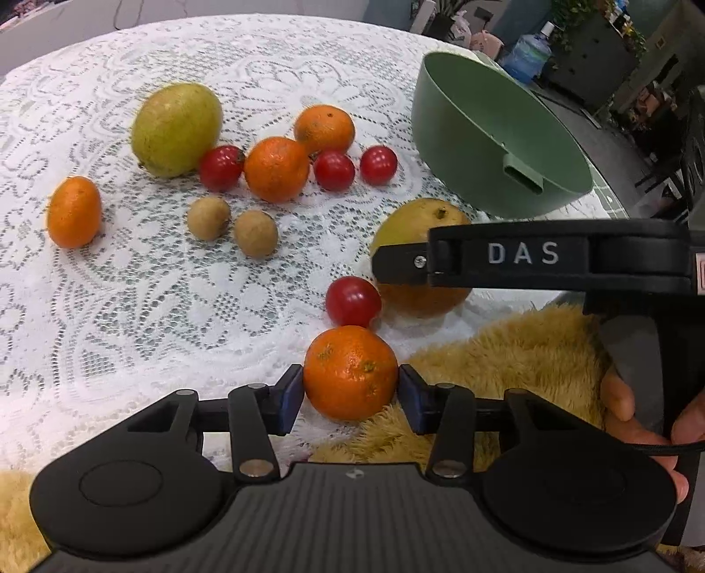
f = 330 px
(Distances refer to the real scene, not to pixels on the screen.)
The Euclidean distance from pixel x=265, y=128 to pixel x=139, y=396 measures 9.0 in.
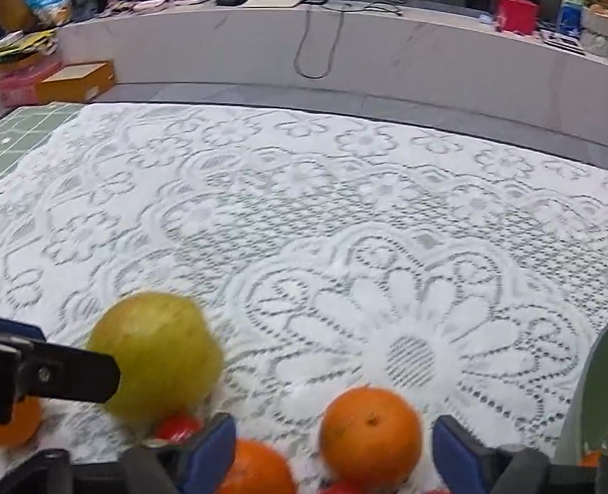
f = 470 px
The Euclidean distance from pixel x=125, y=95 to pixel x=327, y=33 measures 33.8 in.
